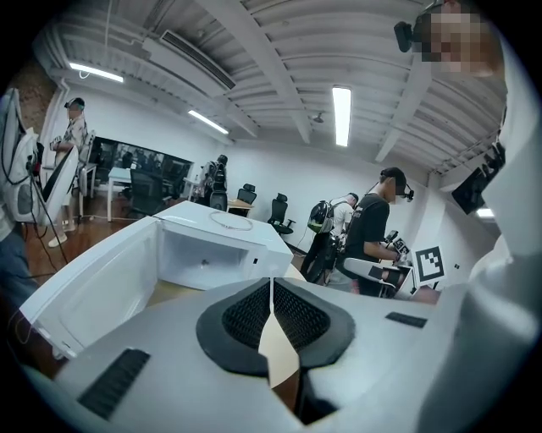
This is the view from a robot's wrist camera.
Question: How far is the point at (193, 226) away from the point at (201, 287) in meters? Answer in JSON.
Answer: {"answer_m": 0.23}

Question: is the point at (164, 172) more distant from the lens than the point at (208, 171)
Answer in JSON.
Answer: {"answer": true}

Question: I want to know how far the point at (231, 173) is from the camera. Use meters. Answer in JSON.
Answer: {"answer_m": 4.07}

Question: Which has the larger depth value, the point at (289, 218) or the point at (201, 287)? Answer in JSON.
Answer: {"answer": "point at (289, 218)"}

Question: How much distance lies between the point at (164, 172) and the point at (329, 117), point to point in meters? Answer in JSON.
Answer: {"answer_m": 4.41}

Question: Find the distance between the point at (193, 226) and the camera. Use meters. Answer in JSON.
Answer: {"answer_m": 0.34}

